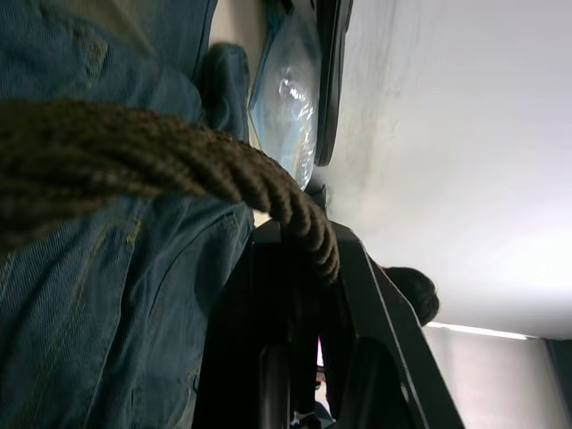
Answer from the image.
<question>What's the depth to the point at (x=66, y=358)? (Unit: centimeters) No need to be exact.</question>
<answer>18 centimeters</answer>
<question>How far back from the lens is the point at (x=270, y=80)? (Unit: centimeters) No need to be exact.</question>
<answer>48 centimeters</answer>
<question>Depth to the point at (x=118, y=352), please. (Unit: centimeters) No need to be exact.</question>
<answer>22 centimeters</answer>
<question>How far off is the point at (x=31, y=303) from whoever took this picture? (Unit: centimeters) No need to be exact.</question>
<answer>16 centimeters</answer>
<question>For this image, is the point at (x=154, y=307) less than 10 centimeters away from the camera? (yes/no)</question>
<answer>no</answer>
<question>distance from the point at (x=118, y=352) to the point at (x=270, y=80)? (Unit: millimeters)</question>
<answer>388 millimeters</answer>
